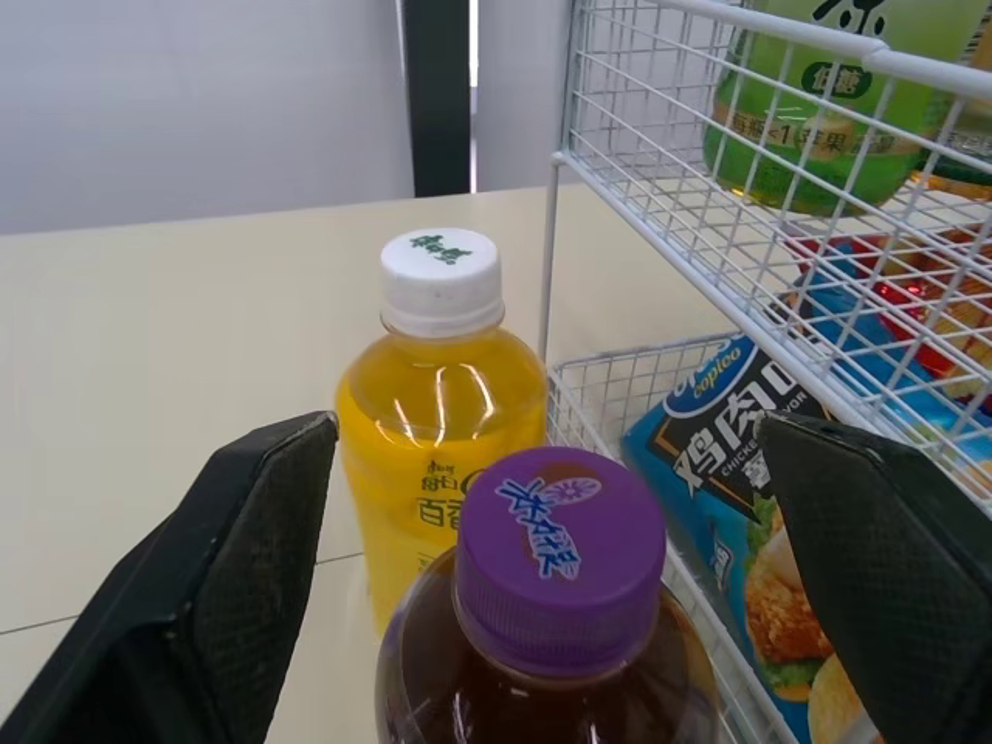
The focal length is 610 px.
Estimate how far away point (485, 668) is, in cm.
8.1
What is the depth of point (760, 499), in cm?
19.7
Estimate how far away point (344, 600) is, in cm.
23.1
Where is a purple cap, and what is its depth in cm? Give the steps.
Pixel: (560, 558)
Endpoints: (545, 675), (573, 449)
Apparent size = √((573 - 545)² + (675 - 449)²) = 228 px
True size ≈ 2.9 cm
Distance = focal length · true size / apparent size = 610 · 2.9 / 228 = 7.8 cm
